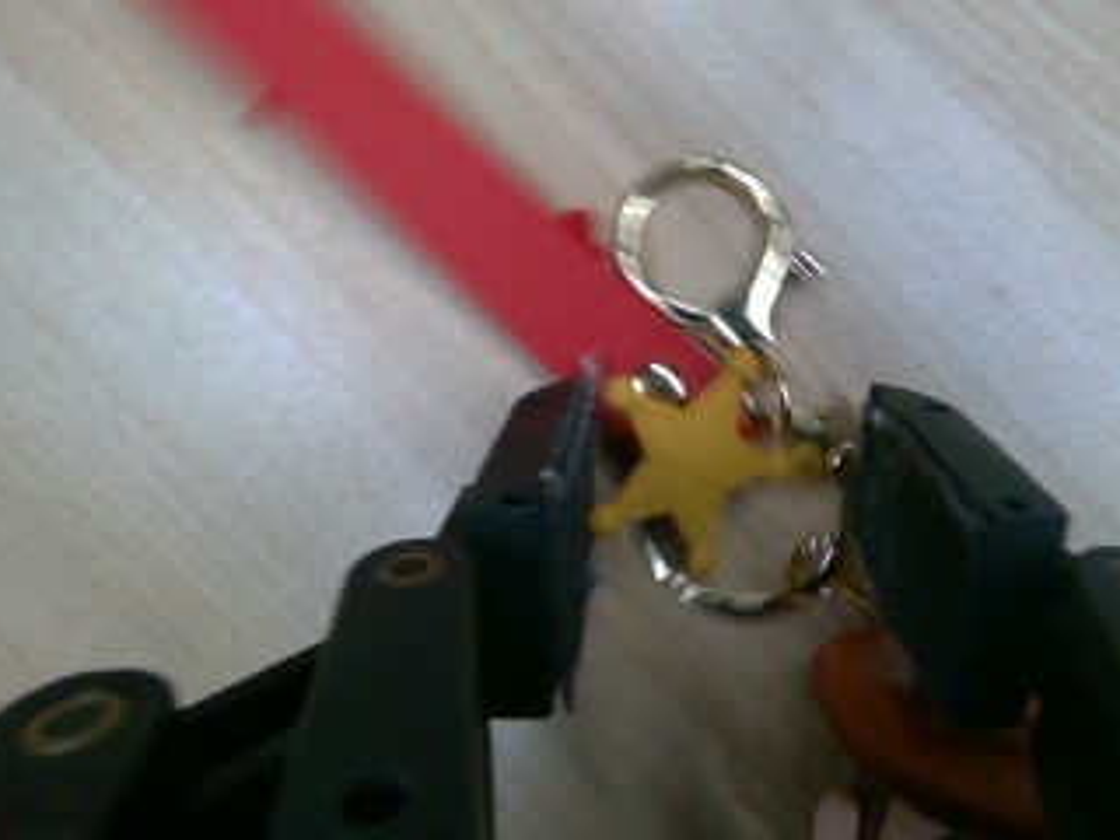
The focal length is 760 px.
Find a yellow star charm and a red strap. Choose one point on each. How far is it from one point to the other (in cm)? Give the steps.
Yellow star charm: pixel (698, 456), depth ≈ 10.6 cm
Red strap: pixel (519, 257), depth ≈ 10.5 cm
Gap across the image ≈ 3.7 cm
Depth gap = 10.6 − 10.5 = 0.1 cm
Straight-line distance = √(gap across the image² + depth gap²) = √(3.7² + 0.1²) = 3.7 cm
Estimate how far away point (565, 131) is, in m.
0.11
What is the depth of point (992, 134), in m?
0.11
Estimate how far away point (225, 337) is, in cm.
10.9
